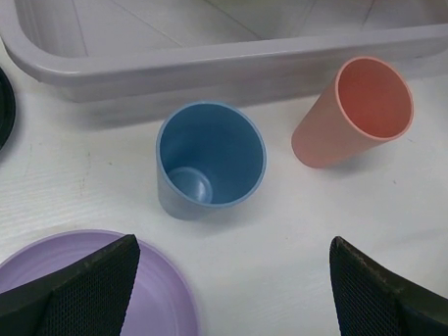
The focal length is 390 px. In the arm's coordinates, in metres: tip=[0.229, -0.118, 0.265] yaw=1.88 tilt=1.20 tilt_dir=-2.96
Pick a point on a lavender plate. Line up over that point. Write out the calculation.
Lavender plate: pixel (144, 322)
Where the gripper would land: (160, 284)
Gap right in the image ≈ -0.011 m
Gap up in the image ≈ -0.035 m
Image right, in the arm's axes = (cos(yaw), sin(yaw)) = (cos(1.88), sin(1.88)) = (-0.304, 0.953)
Image up, in the arm's axes = (-sin(yaw), cos(yaw)) = (-0.953, -0.304)
Move = gap right × image right + gap up × image up = -0.011 × (-0.304, 0.953) + (-0.035) × (-0.953, -0.304) = (0.037, 0.000) m
Target = tip + move = (0.229, -0.118) + (0.037, 0.000) = (0.266, -0.118) m
Distance to move = √(0.037² + 0.000²) = 0.037 m
Lined up before the move (within 0.02 m)? 0.037 ≥ 0.02, so no
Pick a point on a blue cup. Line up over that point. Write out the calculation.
Blue cup: pixel (211, 161)
Where the gripper would land: (160, 284)
Gap right in the image ≈ 0.040 m
Gap up in the image ≈ 0.124 m
Image right, in the arm's axes = (cos(yaw), sin(yaw)) = (cos(1.88), sin(1.88)) = (-0.304, 0.953)
Image up, in the arm's axes = (-sin(yaw), cos(yaw)) = (-0.953, -0.304)
Move = gap right × image right + gap up × image up = 0.040 × (-0.304, 0.953) + 0.124 × (-0.953, -0.304) = (-0.130, 0.000) m
Target = tip + move = (0.229, -0.118) + (-0.130, 0.000) = (0.099, -0.118) m
Distance to move = √((-0.130)² + 0.000²) = 0.130 m
Lined up before the move (within 0.02 m)? 0.130 ≥ 0.02, so no
